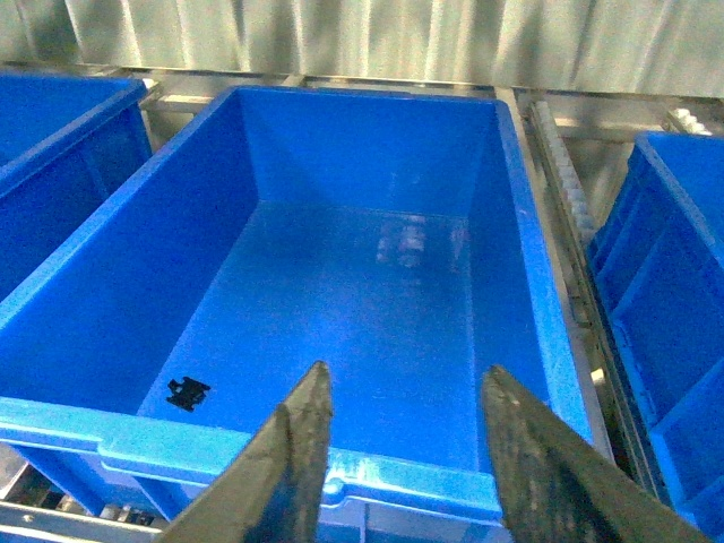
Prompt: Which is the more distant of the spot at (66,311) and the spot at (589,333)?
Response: spot at (589,333)

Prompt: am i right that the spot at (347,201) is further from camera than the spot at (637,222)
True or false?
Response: True

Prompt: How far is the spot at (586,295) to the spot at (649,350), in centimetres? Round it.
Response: 12

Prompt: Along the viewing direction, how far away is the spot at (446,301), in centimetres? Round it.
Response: 54

